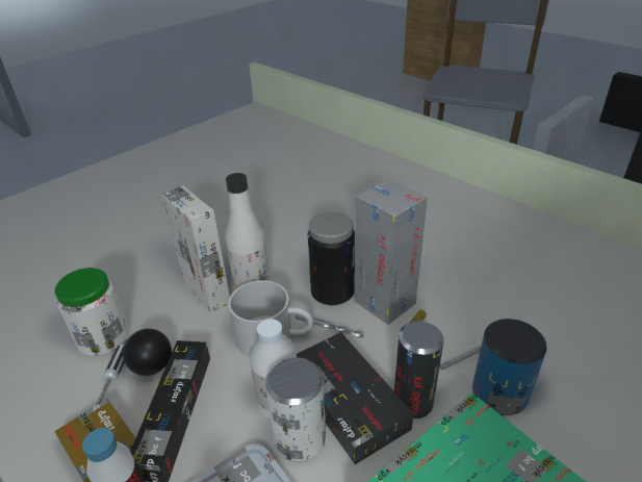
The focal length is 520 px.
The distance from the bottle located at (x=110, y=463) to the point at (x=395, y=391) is 34.6 centimetres.
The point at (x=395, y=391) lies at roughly 67.1 centimetres from the camera.
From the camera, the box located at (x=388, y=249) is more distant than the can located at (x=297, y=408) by 16.3 centimetres.
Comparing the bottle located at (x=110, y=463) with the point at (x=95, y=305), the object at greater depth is the point at (x=95, y=305).
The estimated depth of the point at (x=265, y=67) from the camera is 148.1 centimetres.
